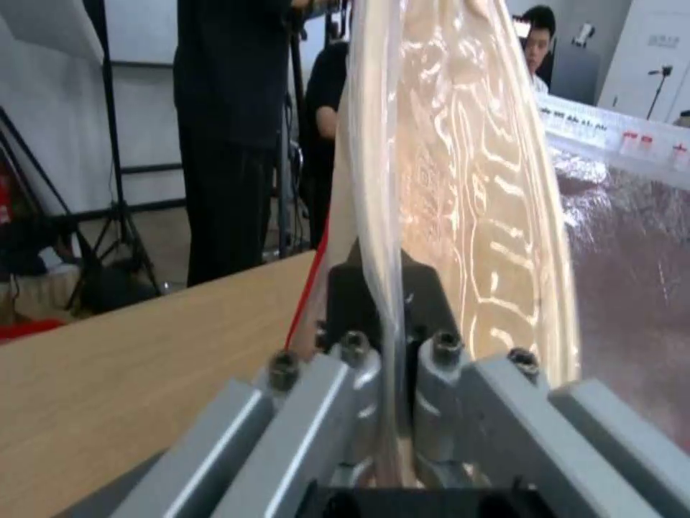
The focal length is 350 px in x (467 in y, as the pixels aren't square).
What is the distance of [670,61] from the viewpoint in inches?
132.69

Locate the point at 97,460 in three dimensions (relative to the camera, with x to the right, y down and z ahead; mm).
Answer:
(-255, 156, 361)

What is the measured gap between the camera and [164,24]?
7.202 ft

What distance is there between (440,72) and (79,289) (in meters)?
1.954

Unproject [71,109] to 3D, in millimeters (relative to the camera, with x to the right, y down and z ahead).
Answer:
(-1703, -706, 2182)

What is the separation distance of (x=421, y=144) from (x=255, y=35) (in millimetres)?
804

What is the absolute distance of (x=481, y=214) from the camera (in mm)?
178

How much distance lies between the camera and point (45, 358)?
1.457 feet

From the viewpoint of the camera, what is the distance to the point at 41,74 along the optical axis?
2046 mm

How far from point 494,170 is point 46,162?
2819 mm

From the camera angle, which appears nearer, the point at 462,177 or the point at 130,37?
the point at 462,177

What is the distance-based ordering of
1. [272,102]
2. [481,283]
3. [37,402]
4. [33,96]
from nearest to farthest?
[481,283] → [37,402] → [272,102] → [33,96]

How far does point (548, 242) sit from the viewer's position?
0.570 ft

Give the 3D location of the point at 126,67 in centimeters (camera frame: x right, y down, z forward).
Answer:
(-134.9, -89.8, 216.5)

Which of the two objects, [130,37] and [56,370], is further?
[130,37]

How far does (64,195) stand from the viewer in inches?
90.15

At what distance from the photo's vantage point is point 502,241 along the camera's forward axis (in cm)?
17.6

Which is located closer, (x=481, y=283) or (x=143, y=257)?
(x=481, y=283)

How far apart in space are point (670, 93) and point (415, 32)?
460.9 centimetres

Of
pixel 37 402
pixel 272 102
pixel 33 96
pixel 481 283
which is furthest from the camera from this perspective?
pixel 33 96

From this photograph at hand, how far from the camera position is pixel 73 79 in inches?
84.17

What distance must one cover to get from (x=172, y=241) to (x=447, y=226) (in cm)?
242.6

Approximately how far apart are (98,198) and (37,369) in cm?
241.6
